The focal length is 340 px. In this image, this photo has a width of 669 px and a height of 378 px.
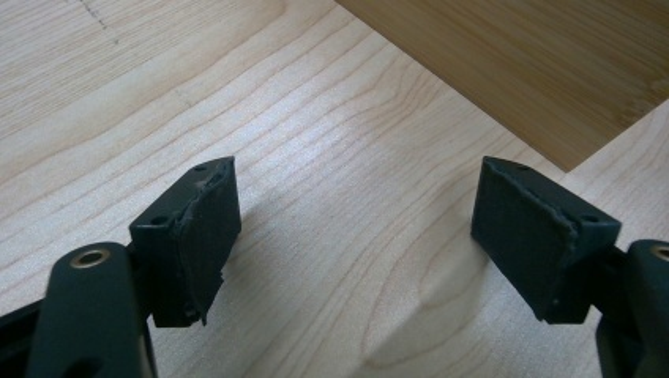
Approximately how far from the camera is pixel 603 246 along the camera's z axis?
2.37 inches

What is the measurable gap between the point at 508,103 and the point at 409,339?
0.080 meters

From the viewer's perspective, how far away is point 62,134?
0.378 feet

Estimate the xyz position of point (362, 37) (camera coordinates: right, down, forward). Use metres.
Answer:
(0.011, -0.061, 0.137)

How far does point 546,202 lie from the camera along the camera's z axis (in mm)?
69

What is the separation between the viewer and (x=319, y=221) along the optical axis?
0.339 feet

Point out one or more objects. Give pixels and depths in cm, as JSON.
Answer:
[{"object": "box", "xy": [538, 71], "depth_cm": 9.7}]

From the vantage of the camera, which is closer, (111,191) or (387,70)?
(111,191)

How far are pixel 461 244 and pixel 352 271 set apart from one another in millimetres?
33

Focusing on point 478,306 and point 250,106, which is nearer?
point 478,306

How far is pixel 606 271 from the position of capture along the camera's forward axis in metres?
0.060

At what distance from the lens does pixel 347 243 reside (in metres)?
0.101

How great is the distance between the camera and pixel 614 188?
4.31 inches

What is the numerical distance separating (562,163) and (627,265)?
0.061 metres

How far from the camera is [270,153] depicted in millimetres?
113

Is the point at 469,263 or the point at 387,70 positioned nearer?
the point at 469,263

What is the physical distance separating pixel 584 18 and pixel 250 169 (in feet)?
0.321

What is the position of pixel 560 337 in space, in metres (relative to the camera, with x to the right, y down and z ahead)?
(0.060, 0.040, 0.090)
